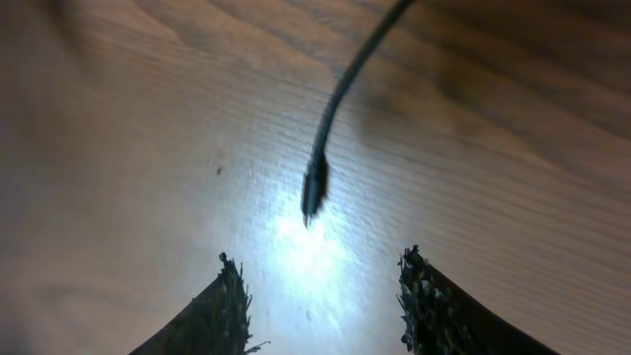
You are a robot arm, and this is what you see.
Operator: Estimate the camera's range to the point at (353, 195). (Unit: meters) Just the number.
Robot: 0.170
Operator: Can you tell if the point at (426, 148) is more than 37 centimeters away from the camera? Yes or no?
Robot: No.
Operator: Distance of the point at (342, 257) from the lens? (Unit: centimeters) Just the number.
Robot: 18.2
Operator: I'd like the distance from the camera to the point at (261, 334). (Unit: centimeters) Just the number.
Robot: 21.8
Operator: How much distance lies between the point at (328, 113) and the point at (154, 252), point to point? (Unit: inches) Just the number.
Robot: 6.3
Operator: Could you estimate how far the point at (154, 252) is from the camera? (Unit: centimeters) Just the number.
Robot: 22.4
